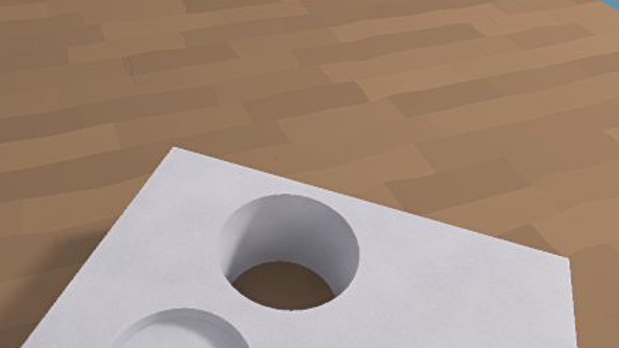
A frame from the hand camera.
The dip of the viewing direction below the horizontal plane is 44°.
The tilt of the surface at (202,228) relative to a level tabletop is 0°.
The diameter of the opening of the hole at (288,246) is 0.052 m.
